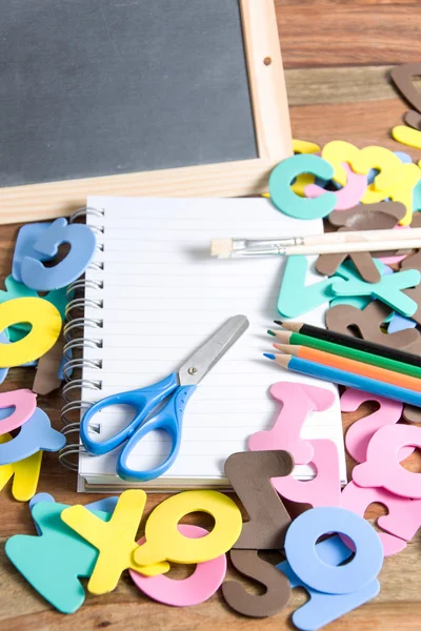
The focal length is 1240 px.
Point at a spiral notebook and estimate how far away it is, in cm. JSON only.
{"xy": [175, 319], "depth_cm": 76.3}
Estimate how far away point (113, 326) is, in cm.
75.8
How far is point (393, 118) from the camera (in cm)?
88.4
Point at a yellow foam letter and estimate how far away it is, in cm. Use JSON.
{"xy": [113, 540], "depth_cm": 68.6}
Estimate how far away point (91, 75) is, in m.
0.847
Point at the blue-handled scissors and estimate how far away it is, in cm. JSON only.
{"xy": [154, 400], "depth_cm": 71.9}
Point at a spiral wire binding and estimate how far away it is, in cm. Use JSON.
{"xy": [78, 349], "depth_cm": 76.4}
